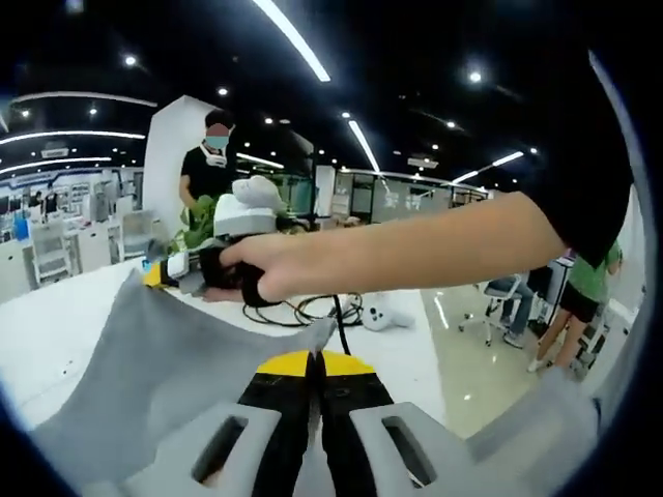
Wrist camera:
Query: How far is the point at (365, 204) from me, looking through this camera, in metres? Round it.
Result: 5.1 m
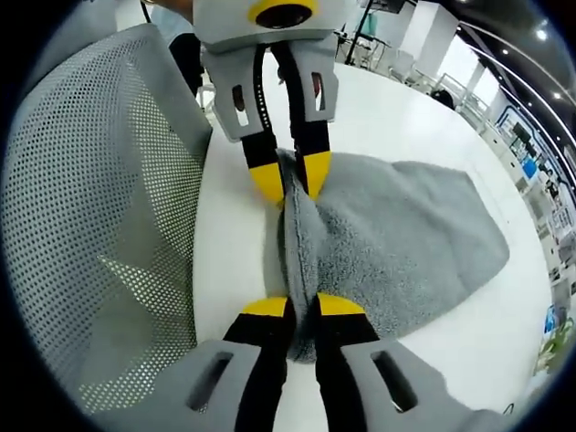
Query: How far is the table located at (387, 115) from me, looking through this camera, in metres? Round it.
Result: 0.3 m
